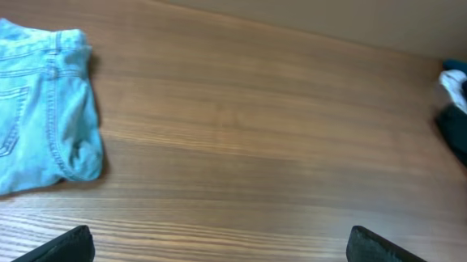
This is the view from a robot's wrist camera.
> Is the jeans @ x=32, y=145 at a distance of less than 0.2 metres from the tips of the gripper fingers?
no
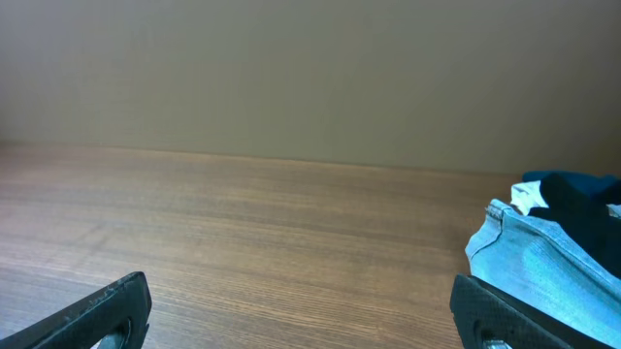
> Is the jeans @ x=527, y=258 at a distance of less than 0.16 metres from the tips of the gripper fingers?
no
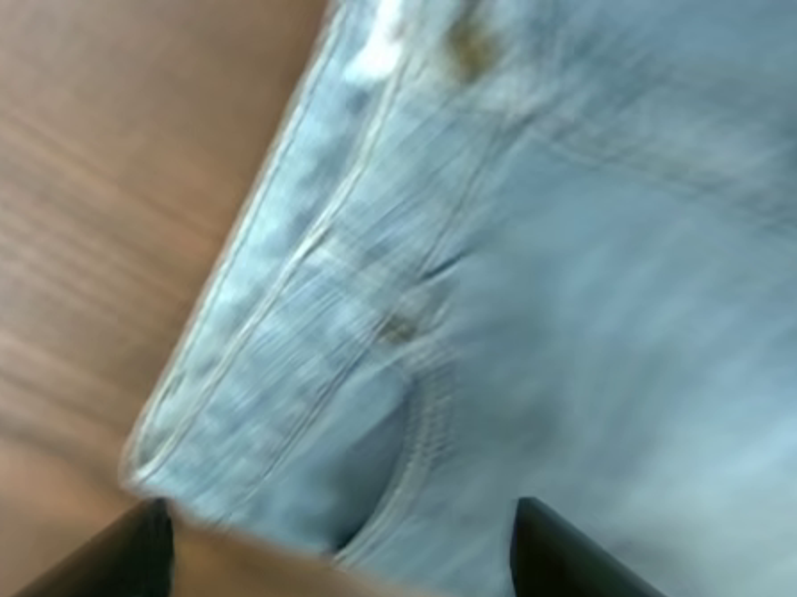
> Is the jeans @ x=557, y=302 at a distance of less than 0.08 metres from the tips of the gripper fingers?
no
